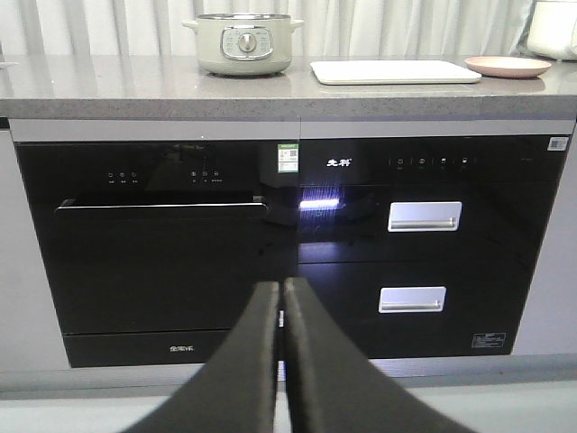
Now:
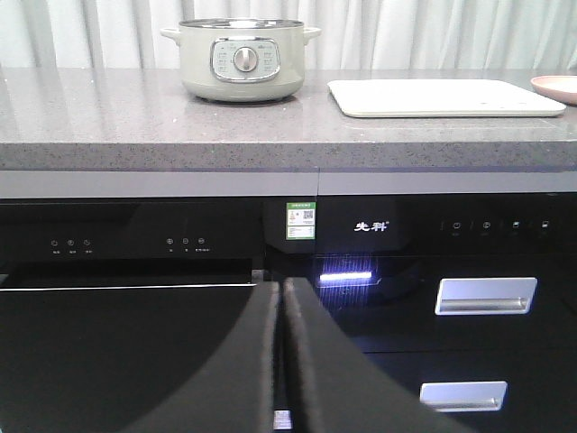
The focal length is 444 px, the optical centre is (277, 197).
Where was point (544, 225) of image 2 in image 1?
[464, 160]
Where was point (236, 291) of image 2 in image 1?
[242, 213]
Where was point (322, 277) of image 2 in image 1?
[302, 202]
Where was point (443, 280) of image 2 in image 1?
[392, 204]
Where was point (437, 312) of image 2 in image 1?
[389, 229]
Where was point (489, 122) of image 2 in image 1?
[424, 87]
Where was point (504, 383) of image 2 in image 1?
[443, 288]
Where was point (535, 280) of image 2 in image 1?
[460, 203]
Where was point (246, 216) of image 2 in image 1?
[248, 155]
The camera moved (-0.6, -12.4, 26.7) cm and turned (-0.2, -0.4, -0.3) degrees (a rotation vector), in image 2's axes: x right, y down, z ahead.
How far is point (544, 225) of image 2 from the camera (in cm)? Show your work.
Same point in image 1: (464, 160)
Lens distortion: small
Without the rotation = (464, 160) rotated by (0.2, 0.4, 0.3) degrees = (468, 159)
Parallax in x = 468 − 544 = -76 px
Pixels from centre = 468 − 277 = 191 px
Depth = (focal length × move right − pixels from centre × move ahead) ÷ parallax = (444 × (-0.6) − 191 × 26.7) ÷ (-76) = (-266.4 − 5099.7) ÷ (-76) = -5366.1 ÷ (-76) = 70.6 cm
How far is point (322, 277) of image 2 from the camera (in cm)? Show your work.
Same point in image 1: (302, 202)
Lens distortion: small
Without the rotation = (302, 202) rotated by (0.2, 0.4, 0.3) degrees = (305, 201)
Parallax in y = 201 − 277 = -76 px
Pixels from centre = 201 − 197 = 4 px
Depth = (focal length × move down − pixels from centre × move ahead) ÷ parallax = (444 × (-12.4) − 4 × 26.7) ÷ (-76) = (-5505.6 − 106.8) ÷ (-76) = -5612.4 ÷ (-76) = 73.8 cm
